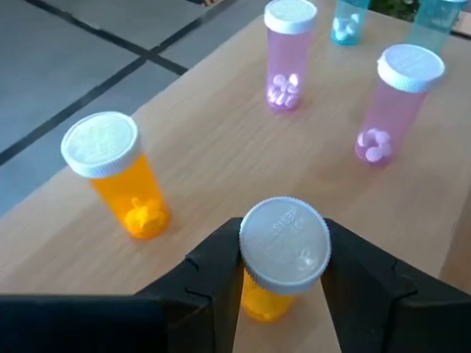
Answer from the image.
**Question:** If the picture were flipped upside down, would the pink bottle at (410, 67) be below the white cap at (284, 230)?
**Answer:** yes

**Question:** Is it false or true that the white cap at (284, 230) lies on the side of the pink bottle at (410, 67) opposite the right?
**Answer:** true

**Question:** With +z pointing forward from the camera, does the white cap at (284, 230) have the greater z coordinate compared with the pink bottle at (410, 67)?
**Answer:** no

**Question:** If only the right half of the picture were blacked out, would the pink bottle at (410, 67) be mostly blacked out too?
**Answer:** yes

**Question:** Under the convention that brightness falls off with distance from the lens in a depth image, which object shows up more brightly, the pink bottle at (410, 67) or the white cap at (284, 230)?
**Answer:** the white cap

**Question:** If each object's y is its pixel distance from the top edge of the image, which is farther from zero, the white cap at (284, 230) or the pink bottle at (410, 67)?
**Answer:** the white cap

